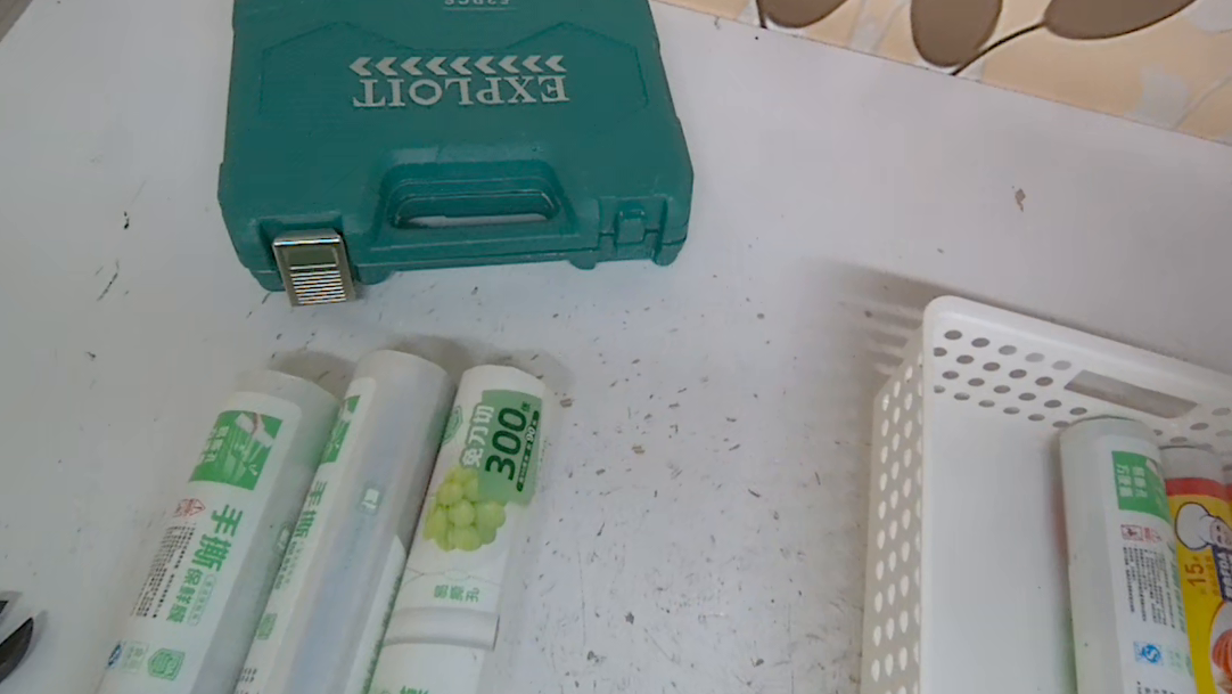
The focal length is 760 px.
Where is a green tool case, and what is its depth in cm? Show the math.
Position in the image: (449, 114)
Endpoints: (226, 131), (681, 131)
Size in pixels = 681 - 226 = 455 px
Actual size ≈ 23.9 cm
Depth = focal length * actual size / size in pixels = 760 * 23.9 / 455 = 39.9 cm
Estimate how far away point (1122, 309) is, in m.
0.509
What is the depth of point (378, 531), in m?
0.315
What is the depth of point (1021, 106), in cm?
59.6
